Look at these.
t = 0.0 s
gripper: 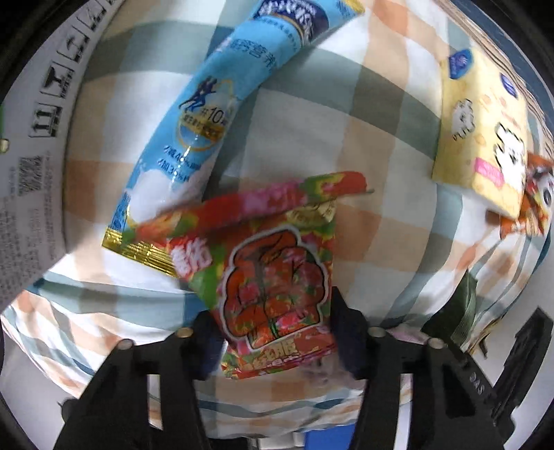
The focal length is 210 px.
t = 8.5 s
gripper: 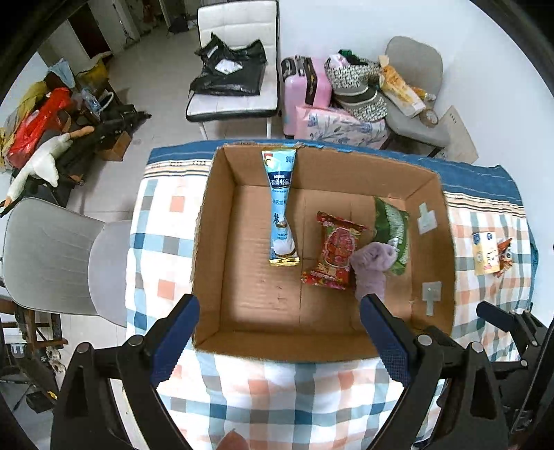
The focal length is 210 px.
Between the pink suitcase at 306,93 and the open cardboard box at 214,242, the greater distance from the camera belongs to the pink suitcase.
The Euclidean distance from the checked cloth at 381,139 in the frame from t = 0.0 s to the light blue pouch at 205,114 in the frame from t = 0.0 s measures 88 millimetres.
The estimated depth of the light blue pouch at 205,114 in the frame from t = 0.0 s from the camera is 68 millimetres.
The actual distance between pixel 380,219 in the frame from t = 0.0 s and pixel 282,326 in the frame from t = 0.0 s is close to 78 millimetres.
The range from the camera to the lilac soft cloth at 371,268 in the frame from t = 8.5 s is 258 millimetres.
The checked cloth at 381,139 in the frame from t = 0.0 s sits 96 millimetres from the camera.
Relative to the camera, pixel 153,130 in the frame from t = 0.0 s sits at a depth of 75 millimetres.
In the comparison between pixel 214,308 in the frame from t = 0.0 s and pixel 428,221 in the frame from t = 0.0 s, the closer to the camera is pixel 214,308 in the frame from t = 0.0 s.
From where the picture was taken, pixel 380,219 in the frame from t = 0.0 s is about 111 millimetres away.
